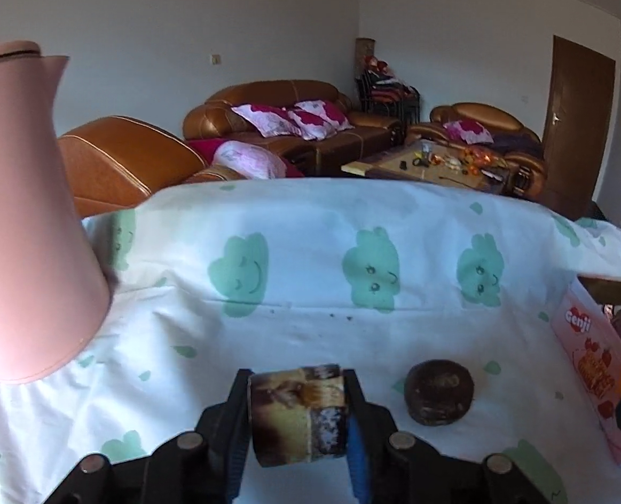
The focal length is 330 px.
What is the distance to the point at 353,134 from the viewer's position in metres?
2.773

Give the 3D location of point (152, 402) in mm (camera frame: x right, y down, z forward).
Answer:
(-83, 77, 145)

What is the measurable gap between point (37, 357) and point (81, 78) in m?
2.187

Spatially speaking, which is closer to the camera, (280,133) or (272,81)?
(280,133)

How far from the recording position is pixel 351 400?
0.296ft

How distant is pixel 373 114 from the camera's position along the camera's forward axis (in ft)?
11.289

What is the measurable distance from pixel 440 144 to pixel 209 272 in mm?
3268

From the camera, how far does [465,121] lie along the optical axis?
10.294ft

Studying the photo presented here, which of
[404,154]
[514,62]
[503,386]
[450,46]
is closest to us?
[503,386]

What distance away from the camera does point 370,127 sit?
314.3 cm

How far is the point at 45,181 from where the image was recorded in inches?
6.01

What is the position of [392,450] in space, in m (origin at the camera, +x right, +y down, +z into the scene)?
(0.022, 0.050, 0.070)

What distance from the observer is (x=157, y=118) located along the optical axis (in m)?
2.095

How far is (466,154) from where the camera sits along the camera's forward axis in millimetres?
1974

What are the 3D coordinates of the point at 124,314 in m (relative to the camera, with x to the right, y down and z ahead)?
(-0.137, 0.043, 0.209)

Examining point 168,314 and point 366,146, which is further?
point 366,146

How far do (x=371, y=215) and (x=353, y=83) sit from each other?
4438mm

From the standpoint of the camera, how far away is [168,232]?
9.41 inches

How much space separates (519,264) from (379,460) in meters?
0.239

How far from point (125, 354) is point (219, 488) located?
5.92 inches

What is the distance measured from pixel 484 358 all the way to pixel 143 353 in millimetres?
217

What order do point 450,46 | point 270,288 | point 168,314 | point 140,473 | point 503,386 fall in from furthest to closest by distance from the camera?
point 450,46 > point 270,288 > point 168,314 > point 503,386 > point 140,473

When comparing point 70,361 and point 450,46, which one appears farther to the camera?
point 450,46
